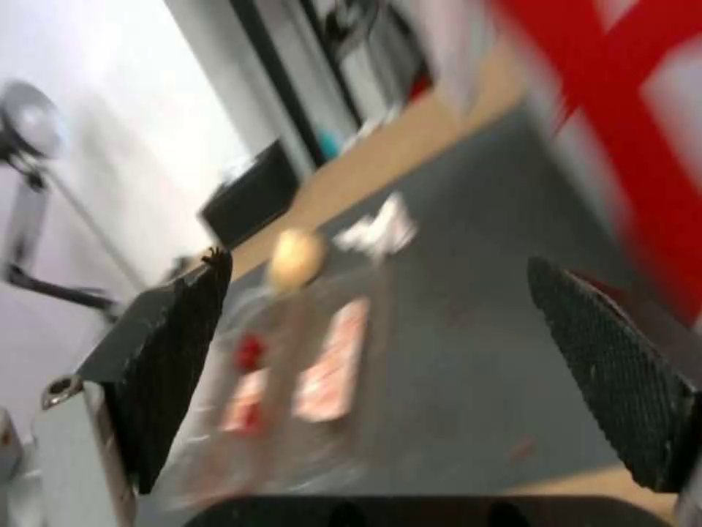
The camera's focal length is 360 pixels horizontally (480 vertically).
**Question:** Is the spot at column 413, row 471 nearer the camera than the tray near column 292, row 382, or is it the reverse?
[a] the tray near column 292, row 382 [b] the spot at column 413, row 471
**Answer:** b

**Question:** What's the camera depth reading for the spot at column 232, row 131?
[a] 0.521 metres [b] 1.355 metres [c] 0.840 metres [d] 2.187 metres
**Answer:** c

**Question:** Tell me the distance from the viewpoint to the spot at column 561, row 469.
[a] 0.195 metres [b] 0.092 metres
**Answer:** a

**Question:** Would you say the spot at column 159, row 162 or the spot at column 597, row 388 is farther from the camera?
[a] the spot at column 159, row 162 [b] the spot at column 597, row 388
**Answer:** a

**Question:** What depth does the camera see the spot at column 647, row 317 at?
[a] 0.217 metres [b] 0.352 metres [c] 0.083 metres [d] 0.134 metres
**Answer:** c

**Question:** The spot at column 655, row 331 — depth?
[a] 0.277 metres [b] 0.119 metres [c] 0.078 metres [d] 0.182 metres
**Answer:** c

